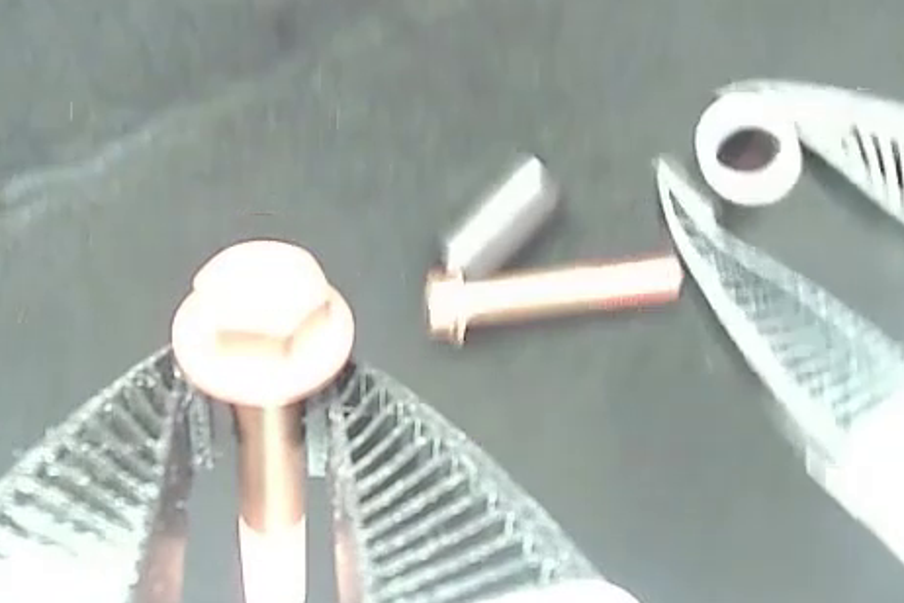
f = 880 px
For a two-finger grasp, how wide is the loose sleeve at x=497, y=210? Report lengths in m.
0.019 m.
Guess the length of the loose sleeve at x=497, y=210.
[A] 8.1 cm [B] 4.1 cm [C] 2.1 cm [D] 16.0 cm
B
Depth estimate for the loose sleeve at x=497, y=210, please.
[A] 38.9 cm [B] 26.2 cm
B
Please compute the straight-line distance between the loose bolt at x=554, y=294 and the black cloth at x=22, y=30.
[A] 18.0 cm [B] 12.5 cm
A
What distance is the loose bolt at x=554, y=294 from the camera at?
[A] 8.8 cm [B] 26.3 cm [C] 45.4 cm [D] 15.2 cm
B
